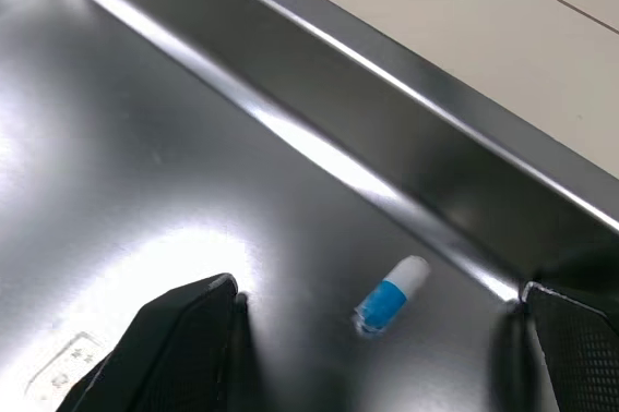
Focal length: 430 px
Operator: real length of the blue-white capsule?
Robot: 2.6 centimeters
